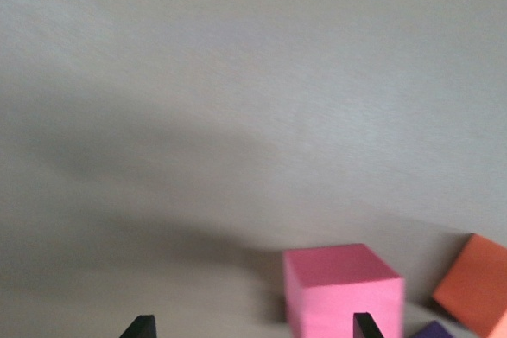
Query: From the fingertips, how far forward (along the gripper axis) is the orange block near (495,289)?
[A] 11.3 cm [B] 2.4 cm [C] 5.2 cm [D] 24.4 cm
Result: C
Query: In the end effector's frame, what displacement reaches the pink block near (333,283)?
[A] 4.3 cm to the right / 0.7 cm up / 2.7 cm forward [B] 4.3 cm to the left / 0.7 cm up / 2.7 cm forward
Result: A
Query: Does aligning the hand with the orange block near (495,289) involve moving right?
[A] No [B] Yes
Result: B
